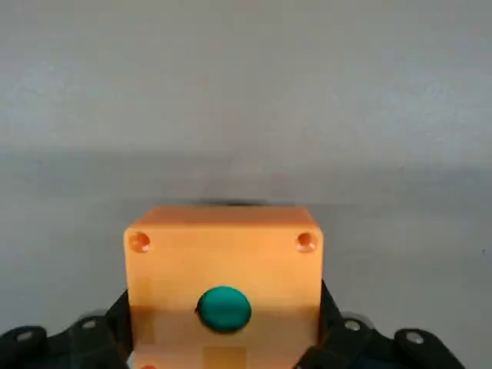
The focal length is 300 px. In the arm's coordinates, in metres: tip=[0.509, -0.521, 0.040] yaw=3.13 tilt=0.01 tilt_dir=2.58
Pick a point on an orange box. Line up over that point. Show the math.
Orange box: at (223, 261)
Going straight down, the gripper lands at: (231, 285)
Offset right in the image ≈ 0.000 m
Offset up in the image ≈ 0.027 m
Image right, in the arm's axes = (cos(yaw), sin(yaw)) = (cos(3.13), sin(3.13)) = (-1.000, 0.012)
Image up, in the arm's axes = (-sin(yaw), cos(yaw)) = (-0.012, -1.000)
Move = offset right × image right + offset up × image up = 0.000 × (-1.000, 0.012) + 0.027 × (-0.012, -1.000) = (0.000, -0.027) m
Goal = tip + move = (0.509, -0.521) + (0.000, -0.027) = (0.509, -0.548) m
Distance to move = √(0.000² + (-0.027)²) = 0.027 m
Lined up already (within 0.02 m)? 0.027 ≥ 0.02, so no
